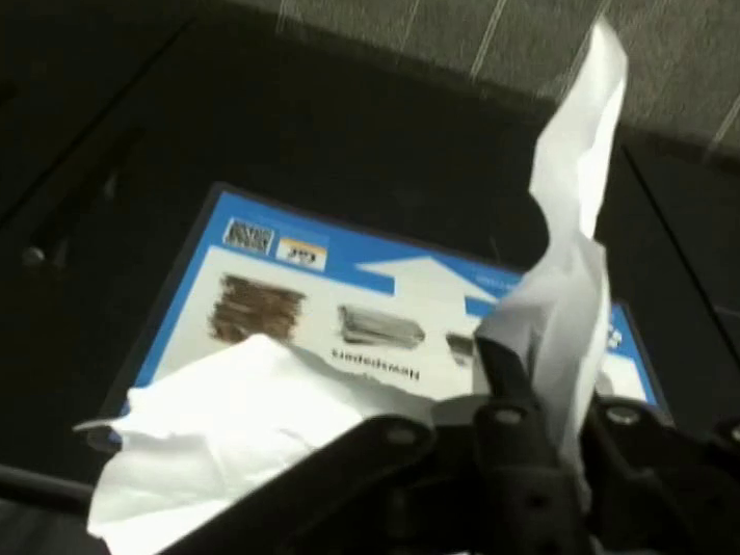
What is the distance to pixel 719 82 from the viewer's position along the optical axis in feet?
2.92

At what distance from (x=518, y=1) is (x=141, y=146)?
0.51 meters

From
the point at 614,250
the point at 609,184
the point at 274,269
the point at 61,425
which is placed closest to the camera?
the point at 61,425

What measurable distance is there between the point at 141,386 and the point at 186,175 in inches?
7.92

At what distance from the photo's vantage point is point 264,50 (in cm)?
74.8

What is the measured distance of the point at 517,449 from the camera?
11.0 cm

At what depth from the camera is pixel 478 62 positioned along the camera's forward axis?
0.89 m

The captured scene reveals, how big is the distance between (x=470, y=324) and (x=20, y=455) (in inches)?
10.02

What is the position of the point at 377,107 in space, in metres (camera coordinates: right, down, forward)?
(0.007, -0.159, 0.711)

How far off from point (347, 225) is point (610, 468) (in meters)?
0.41

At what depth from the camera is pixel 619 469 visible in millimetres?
109

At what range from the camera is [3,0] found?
0.66 metres

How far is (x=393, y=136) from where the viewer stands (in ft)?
2.17

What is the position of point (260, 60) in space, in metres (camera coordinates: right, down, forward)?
(-0.103, -0.204, 0.718)

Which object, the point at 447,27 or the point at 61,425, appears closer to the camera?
the point at 61,425

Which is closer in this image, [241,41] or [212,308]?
[212,308]

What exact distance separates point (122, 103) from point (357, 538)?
1.702 feet

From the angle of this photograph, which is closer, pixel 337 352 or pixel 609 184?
pixel 337 352

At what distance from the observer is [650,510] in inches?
3.89

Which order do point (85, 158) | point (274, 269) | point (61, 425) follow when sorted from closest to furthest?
1. point (61, 425)
2. point (274, 269)
3. point (85, 158)

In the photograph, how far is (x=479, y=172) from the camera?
65.4cm

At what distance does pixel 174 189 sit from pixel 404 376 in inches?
7.82

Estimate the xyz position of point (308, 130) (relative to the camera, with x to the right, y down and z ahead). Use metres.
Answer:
(-0.050, -0.120, 0.621)
